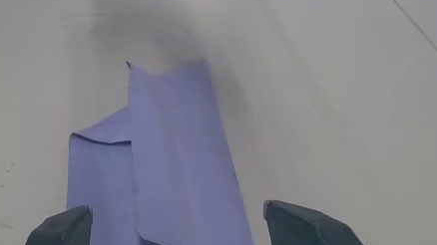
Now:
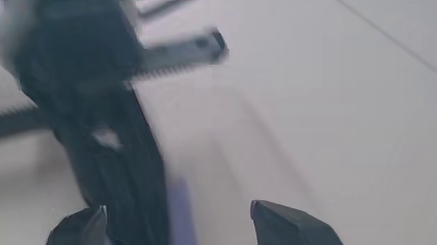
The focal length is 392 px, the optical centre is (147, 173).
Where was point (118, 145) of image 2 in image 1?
moved
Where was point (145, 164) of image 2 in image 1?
moved
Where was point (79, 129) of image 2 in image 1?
moved
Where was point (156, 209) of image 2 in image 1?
moved
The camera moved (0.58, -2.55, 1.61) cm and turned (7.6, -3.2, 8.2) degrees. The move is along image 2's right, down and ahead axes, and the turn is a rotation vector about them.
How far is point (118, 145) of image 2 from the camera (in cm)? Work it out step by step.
In image 1: it moved, so can't triangulate
Depth by eye ≈ 14.2 cm
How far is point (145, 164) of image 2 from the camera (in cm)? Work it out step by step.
In image 1: it moved, so can't triangulate
Depth by eye ≈ 13.9 cm
